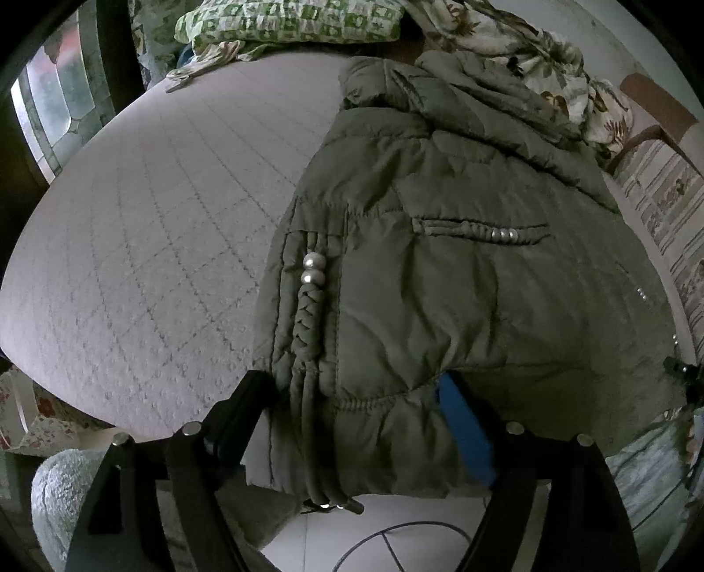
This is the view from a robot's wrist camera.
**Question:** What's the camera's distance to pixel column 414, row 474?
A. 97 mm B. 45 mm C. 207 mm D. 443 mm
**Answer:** A

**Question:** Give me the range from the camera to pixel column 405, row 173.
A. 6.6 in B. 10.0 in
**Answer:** A

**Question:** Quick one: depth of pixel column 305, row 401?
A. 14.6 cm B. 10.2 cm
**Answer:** B

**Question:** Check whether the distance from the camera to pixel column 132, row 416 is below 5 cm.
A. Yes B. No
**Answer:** B

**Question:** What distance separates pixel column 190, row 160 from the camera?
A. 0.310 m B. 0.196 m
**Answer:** B

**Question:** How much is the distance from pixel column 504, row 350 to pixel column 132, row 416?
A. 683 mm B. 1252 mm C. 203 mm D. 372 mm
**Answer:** C

